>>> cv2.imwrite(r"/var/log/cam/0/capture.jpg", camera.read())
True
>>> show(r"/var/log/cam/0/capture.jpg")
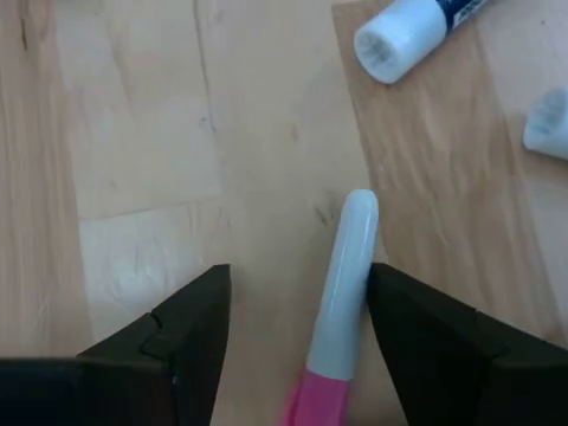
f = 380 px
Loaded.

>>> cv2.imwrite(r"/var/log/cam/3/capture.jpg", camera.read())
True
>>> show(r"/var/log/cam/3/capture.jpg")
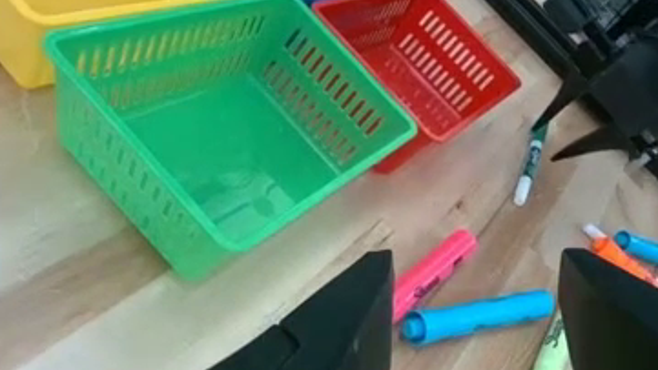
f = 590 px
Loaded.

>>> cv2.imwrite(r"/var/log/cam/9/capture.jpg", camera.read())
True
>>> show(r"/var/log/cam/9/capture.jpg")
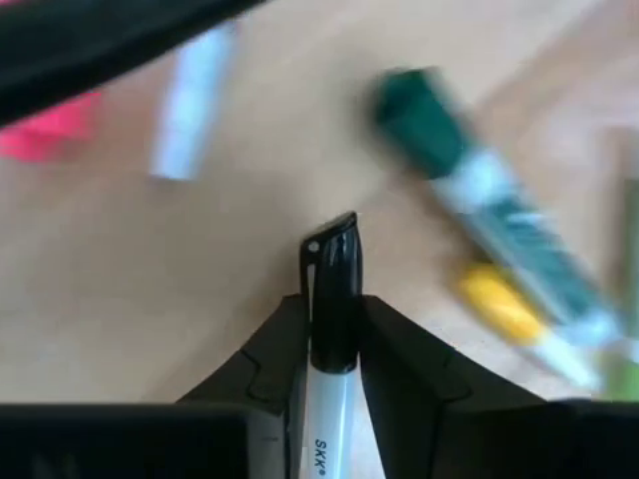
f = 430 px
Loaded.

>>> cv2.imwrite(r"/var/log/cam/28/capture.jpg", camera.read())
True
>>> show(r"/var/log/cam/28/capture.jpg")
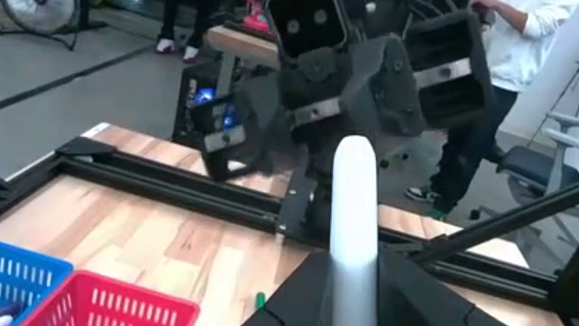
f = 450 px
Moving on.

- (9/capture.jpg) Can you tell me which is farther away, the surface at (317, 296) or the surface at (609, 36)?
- the surface at (609, 36)
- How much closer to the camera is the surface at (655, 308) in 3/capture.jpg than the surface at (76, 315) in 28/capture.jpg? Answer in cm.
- 31.4 centimeters
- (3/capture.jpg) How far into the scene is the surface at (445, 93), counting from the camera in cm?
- 47.1 centimeters
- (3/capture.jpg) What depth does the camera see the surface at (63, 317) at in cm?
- 24.2 centimeters
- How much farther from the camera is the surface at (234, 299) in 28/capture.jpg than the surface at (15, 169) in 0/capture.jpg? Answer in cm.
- 36.9 centimeters
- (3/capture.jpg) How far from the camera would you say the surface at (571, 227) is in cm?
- 46.5 centimeters
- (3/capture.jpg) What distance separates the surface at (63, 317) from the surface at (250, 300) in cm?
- 7.6 centimeters
